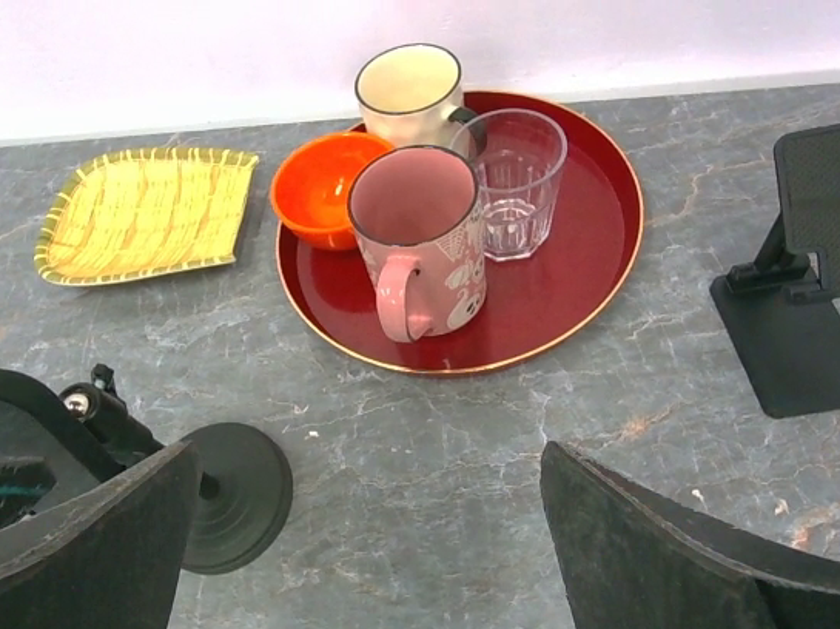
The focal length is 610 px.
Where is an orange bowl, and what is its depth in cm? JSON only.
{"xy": [312, 181], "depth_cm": 52.5}
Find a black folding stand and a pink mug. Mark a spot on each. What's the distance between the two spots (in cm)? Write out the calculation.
Black folding stand: at (805, 366), depth ~ 40.2 cm
Pink mug: at (415, 211), depth ~ 44.3 cm
Offset across the image ~ 28.4 cm
Depth offset = 44.3 - 40.2 = 4.1 cm
Distance = sqrt(offset across the image**2 + depth offset**2) = sqrt(28.4**2 + 4.1**2) = 28.7 cm
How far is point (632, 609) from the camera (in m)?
0.097
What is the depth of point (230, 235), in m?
0.541
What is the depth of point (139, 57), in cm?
63.4
